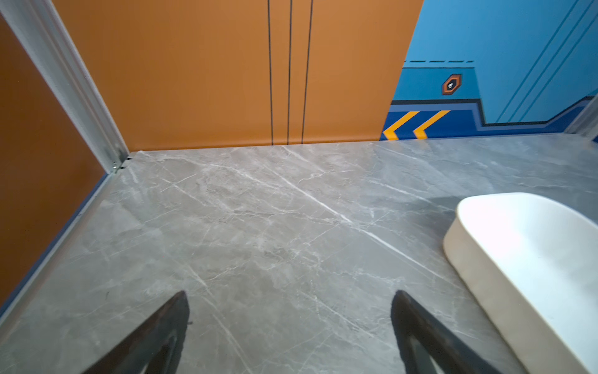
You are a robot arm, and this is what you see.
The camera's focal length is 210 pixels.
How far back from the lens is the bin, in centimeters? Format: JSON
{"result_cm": 24.5}

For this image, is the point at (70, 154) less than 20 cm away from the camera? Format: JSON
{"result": false}

